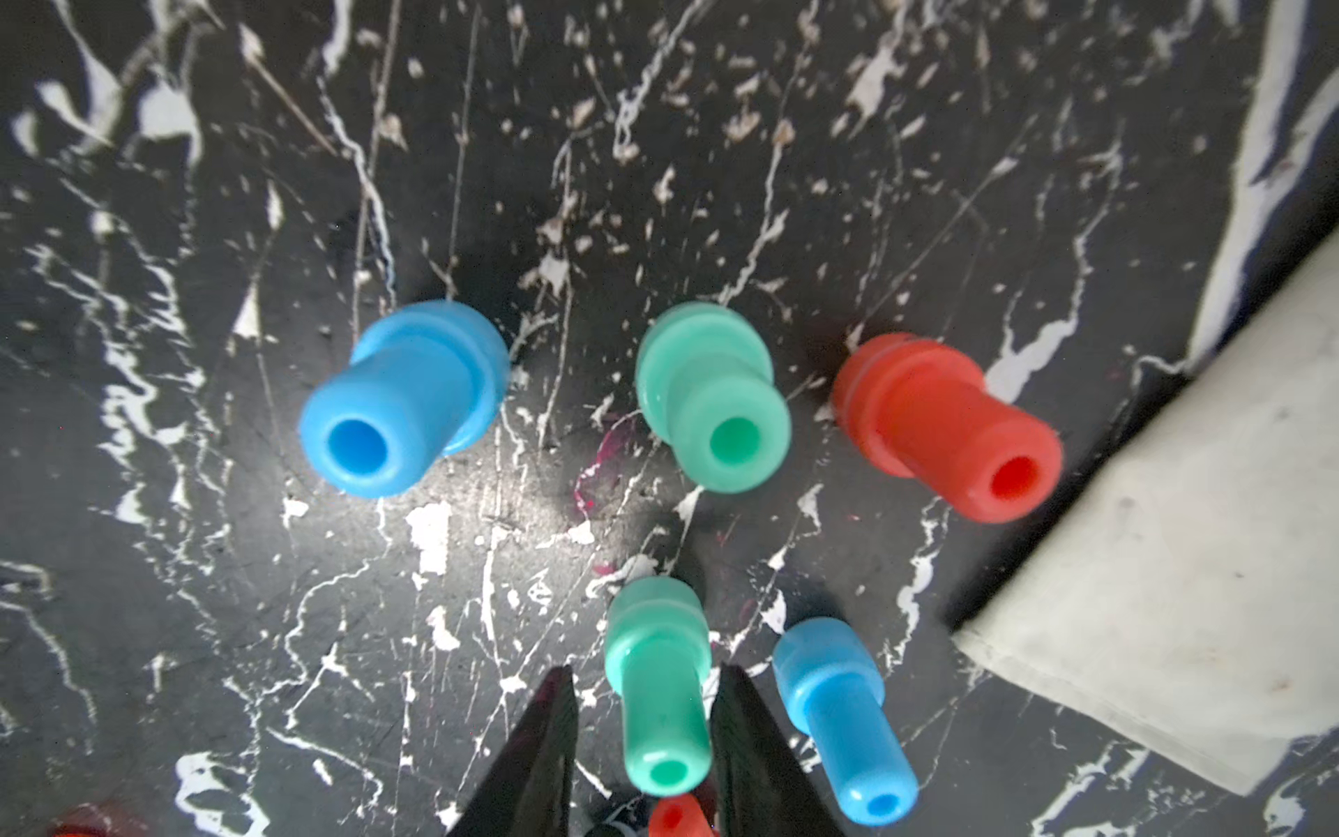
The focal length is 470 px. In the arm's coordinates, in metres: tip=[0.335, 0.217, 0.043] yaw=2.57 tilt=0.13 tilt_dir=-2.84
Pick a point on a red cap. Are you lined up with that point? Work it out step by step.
Red cap: at (923, 420)
Spot straight below the gripper: (650, 662)
Gap right in the picture ≈ 0.048 m
Gap up in the picture ≈ 0.053 m
Picture right, in the arm's axes = (cos(yaw), sin(yaw)) = (cos(2.57), sin(2.57)) = (-0.841, 0.541)
Picture up, in the arm's axes = (-sin(yaw), cos(yaw)) = (-0.541, -0.841)
Move = gap right × picture right + gap up × picture up = 0.048 × (-0.841, 0.541) + 0.053 × (-0.541, -0.841) = (-0.069, -0.019) m
Goal = tip + move = (0.335, 0.217) + (-0.069, -0.019) = (0.266, 0.198) m
Distance to move = √((-0.069)² + (-0.019)²) = 0.072 m
Lined up (within 0.02 m)? 0.072 ≥ 0.02, so no
